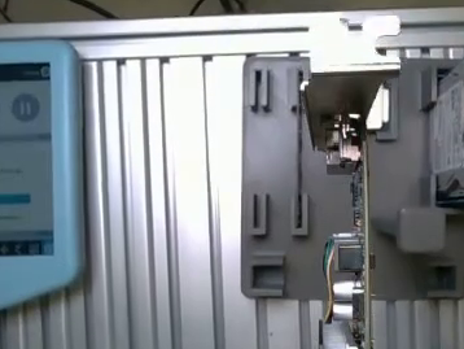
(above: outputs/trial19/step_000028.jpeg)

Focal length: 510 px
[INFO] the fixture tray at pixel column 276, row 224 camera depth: 45.7 cm
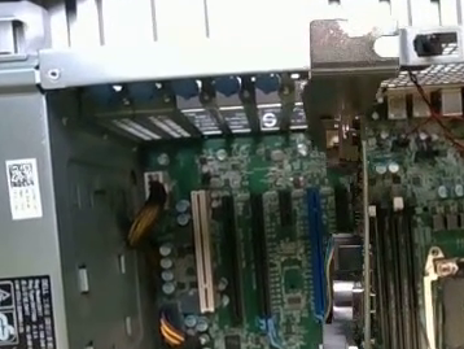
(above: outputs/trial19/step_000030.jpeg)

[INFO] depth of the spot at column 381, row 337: 35.5 cm
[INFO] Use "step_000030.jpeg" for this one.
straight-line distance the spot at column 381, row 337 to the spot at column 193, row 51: 24.7 cm
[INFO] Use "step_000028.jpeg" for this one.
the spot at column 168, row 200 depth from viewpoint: 47.8 cm
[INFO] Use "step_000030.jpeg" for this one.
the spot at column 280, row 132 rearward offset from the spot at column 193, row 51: 14.6 cm
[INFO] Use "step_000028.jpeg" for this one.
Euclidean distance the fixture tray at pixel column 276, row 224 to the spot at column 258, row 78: 12.9 cm
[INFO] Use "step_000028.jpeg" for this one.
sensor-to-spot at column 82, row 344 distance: 47.7 cm
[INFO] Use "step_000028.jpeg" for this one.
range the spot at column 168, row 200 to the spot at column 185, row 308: 10.0 cm
